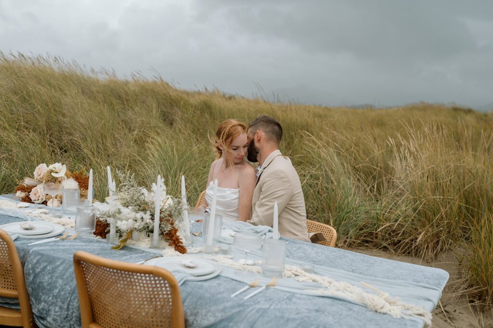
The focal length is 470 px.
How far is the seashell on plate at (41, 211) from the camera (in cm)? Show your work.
Endpoints: (31, 211), (49, 211)
Physical span ≈ 12.7 cm
Span in pixels = 49 - 31 = 18 px
Distance from the camera = focal length · physical span / span in pixels = 470 · 12.7 / 18 = 331.6 cm
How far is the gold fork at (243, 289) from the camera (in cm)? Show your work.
Endpoints: (232, 297), (258, 280)
Physical span ≈ 13.4 cm
Span in pixels = √((258 - 232)² + (297 - 280)²) = 31 px
Distance from the camera = focal length · physical span / span in pixels = 470 · 13.4 / 31 = 203.2 cm
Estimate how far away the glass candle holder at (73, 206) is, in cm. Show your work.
Endpoints: (63, 209), (89, 204)
Physical span ≈ 18.7 cm
Span in pixels = √((89 - 63)² + (209 - 204)²) = 26 px
Distance from the camera = focal length · physical span / span in pixels = 470 · 18.7 / 26 = 338.0 cm
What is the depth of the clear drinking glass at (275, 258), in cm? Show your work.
Endpoints: (274, 239), (272, 277)
Physical span ≈ 17.4 cm
Span in pixels = √((274 - 272)² + (277 - 239)²) = 38 px
Distance from the camera = focal length · physical span / span in pixels = 470 · 17.4 / 38 = 215.2 cm
